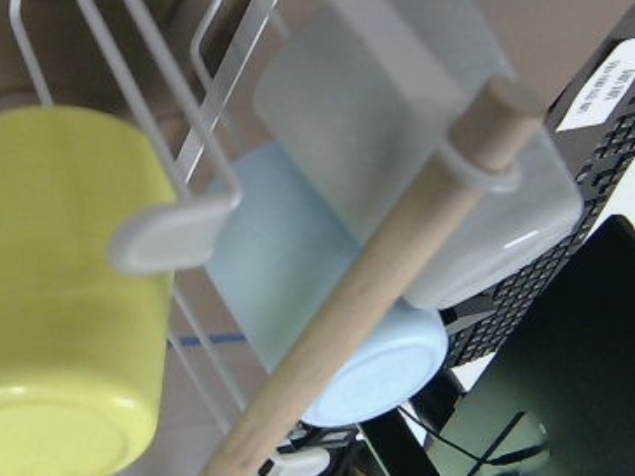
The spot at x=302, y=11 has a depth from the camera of 13.7 inches.
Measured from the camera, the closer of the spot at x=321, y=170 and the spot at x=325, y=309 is the spot at x=325, y=309.
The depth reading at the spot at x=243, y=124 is 15.1 inches.
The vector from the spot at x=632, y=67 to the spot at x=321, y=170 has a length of 16.9 inches.
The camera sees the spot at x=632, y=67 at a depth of 23.2 inches.
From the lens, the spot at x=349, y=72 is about 8.6 inches away.
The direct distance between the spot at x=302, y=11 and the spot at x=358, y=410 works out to 6.8 inches.
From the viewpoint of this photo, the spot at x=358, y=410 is 10.9 inches away.
